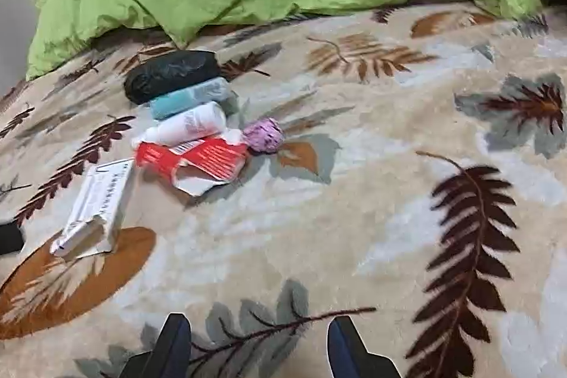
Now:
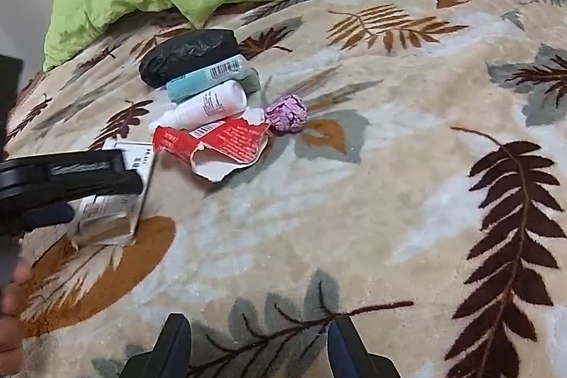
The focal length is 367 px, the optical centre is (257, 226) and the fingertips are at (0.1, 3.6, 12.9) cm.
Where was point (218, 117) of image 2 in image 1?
[198, 136]
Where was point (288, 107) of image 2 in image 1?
[265, 129]
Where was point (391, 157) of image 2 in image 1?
[359, 179]
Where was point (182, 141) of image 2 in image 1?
[165, 157]
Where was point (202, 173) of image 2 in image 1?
[183, 188]
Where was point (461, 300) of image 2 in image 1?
[420, 307]
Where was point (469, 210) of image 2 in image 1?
[429, 228]
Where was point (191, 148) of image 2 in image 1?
[173, 164]
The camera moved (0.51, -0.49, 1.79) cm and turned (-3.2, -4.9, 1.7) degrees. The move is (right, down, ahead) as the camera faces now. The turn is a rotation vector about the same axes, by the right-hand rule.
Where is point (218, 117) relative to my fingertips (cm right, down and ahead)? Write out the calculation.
Same point in image 1: (198, 136)
Lens distortion: small
With the camera's turn undone = (198, 136) rotated by (3.2, 4.9, -1.7) degrees = (226, 116)
Disparity in x = 226 - 218 = 8 px, too small to triangulate
Estimated depth ≈ 30.6 cm
Right of the camera ≈ -3.4 cm
Down from the camera ≈ -9.4 cm
From the fingertips = (right, down, depth) - fingertips = (-3.4, -9.4, 30.6) - (0.1, 3.6, 12.9) = (-3.5, -13.0, 17.7) cm
Is that point where the fingertips would close? no
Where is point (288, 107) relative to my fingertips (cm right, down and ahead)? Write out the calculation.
Same point in image 1: (265, 129)
Lens distortion: small
With the camera's turn undone = (265, 129) rotated by (3.2, 4.9, -1.7) degrees = (294, 105)
Disparity in x = 294 - 288 = 6 px, too small to triangulate
Estimated depth ≈ 26.4 cm
Right of the camera ≈ 2.3 cm
Down from the camera ≈ -9.0 cm
From the fingertips = (right, down, depth) - fingertips = (2.3, -9.0, 26.4) - (0.1, 3.6, 12.9) = (2.2, -12.6, 13.5) cm
Is that point where the fingertips would close? no
